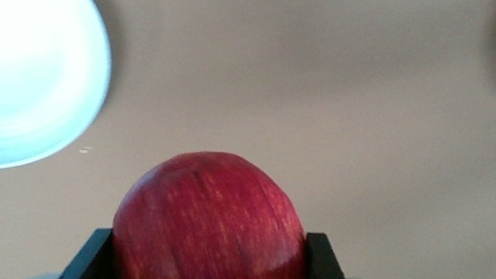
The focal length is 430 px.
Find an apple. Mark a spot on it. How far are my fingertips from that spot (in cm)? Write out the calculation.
Where the fingertips would meet: at (210, 265), depth ≈ 16.4 cm
Apple: at (209, 236), depth ≈ 13.0 cm
Ahead = object depth - fingertip depth = 13.0 - 16.4 = -3.4 cm
Right of the fingertips ≈ 0.2 cm
Down from the fingertips ≈ -2.2 cm
Straight-line distance = sqrt(ahead^2 + right^2 + down^2) = sqrt((-3.4)^2 + 0.2^2 + (-2.2)^2) = 4.1 cm
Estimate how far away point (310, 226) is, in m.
0.502
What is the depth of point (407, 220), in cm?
53.2
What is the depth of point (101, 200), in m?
0.421
